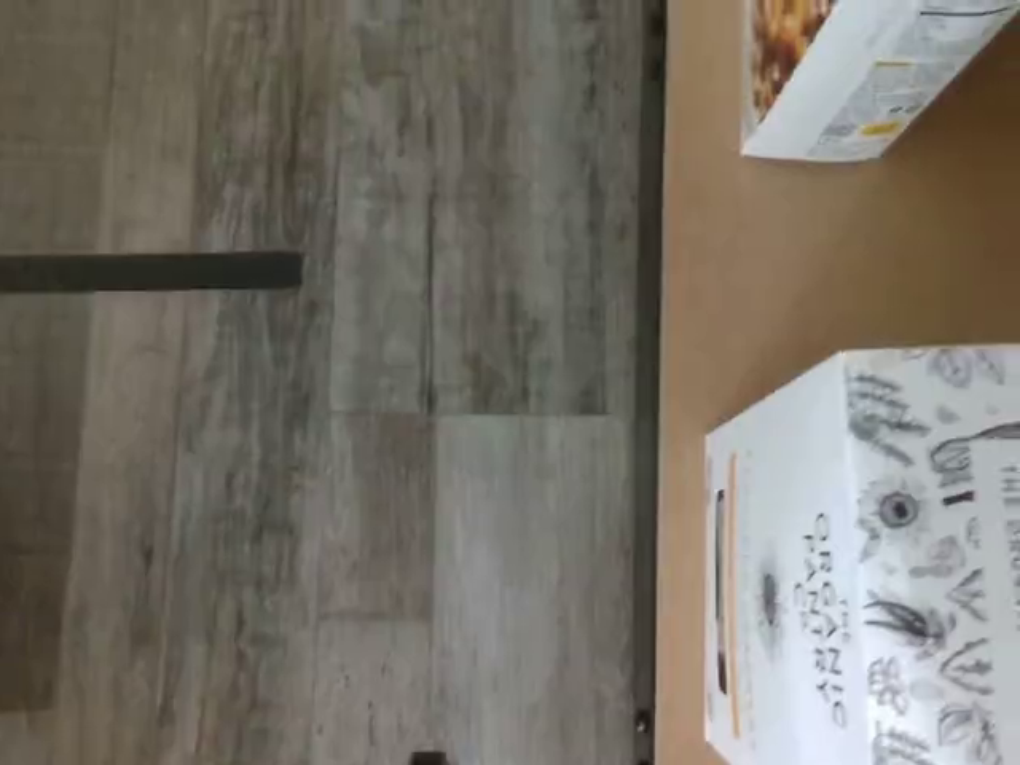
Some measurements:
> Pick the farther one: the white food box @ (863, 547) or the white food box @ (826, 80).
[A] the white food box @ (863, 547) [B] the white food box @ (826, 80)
B
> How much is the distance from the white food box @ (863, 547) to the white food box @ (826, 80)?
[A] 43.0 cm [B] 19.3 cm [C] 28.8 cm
B
